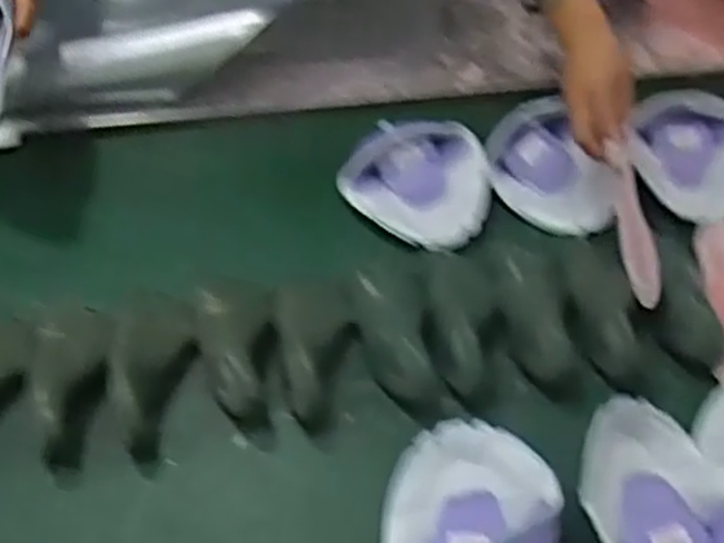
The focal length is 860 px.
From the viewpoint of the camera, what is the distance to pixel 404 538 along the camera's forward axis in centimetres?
74.1

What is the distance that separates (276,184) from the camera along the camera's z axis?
1.15 metres

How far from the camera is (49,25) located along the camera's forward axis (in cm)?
127.0

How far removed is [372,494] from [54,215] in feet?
1.73

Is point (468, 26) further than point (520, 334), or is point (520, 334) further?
point (468, 26)

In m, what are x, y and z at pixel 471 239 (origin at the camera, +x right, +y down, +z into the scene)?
(0.125, -0.036, 0.975)

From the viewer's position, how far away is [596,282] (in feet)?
3.07

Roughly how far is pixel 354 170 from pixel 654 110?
37.5 cm

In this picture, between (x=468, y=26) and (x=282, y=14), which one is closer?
(x=282, y=14)

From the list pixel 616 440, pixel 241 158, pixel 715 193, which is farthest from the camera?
pixel 241 158

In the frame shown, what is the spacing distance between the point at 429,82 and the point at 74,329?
588mm

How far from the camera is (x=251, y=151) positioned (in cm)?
116.6

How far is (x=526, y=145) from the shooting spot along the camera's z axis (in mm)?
1051

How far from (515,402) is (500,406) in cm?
1.5

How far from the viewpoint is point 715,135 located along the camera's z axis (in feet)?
3.47

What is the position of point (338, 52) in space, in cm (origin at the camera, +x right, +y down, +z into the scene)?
(-3.2, -29.6, 116.0)

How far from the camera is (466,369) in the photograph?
845 millimetres

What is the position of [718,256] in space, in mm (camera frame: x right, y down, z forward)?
(388, -16, 915)

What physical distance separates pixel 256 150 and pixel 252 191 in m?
0.07

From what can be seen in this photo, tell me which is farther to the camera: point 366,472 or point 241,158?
point 241,158

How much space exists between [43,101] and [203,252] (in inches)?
11.44

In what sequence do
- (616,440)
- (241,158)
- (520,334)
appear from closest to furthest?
1. (616,440)
2. (520,334)
3. (241,158)

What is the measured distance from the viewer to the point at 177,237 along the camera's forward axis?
1.08m
